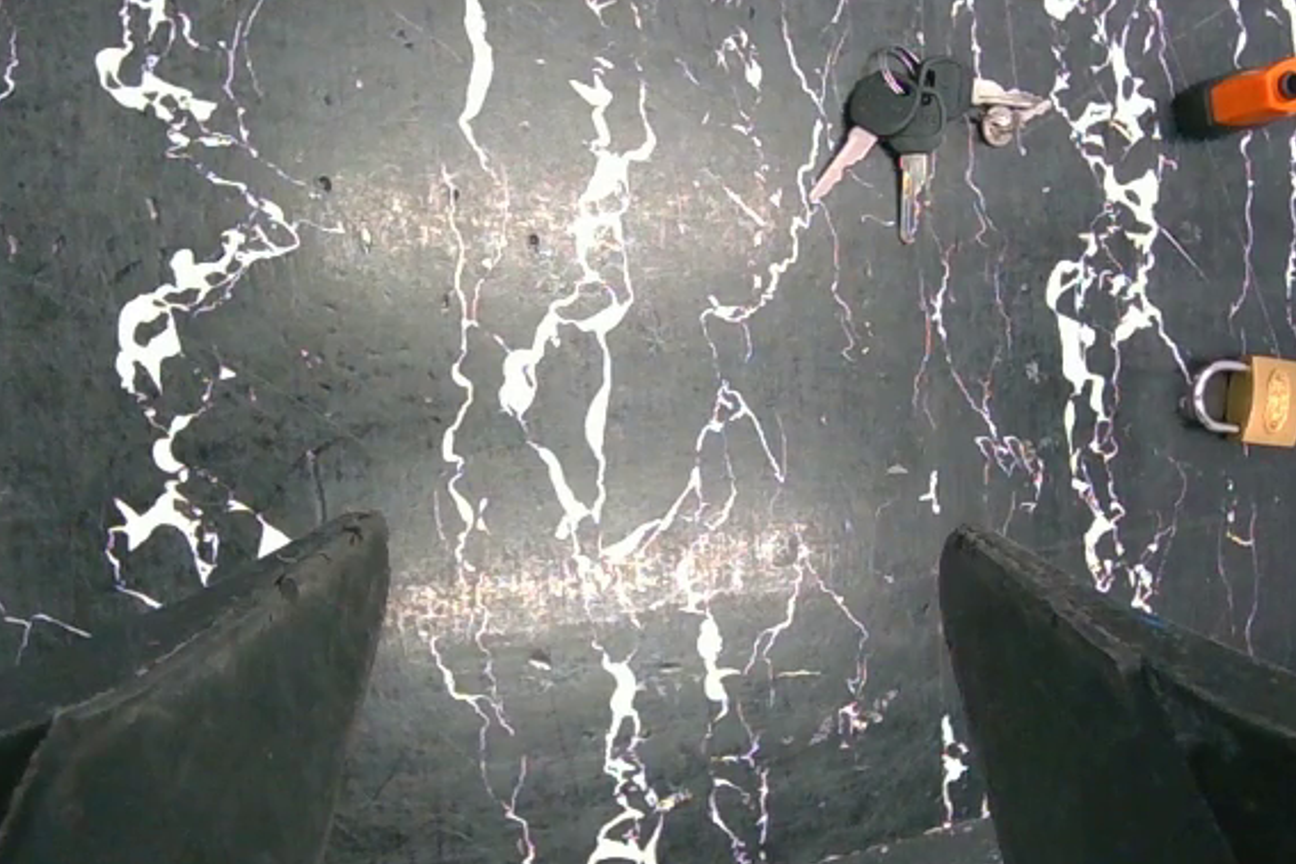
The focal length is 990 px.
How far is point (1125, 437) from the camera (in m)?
0.399
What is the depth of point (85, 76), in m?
0.267
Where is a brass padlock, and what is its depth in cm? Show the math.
Location: (1267, 380)
Edges: (1245, 441), (1252, 357)
Size in pixels = sqrt((1252 - 1245)^2 + (441 - 357)^2) = 84 px
True size ≈ 3.5 cm
Distance from the camera = focal length * true size / size in pixels = 990 * 3.5 / 84 = 41.2 cm
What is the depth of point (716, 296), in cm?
33.4
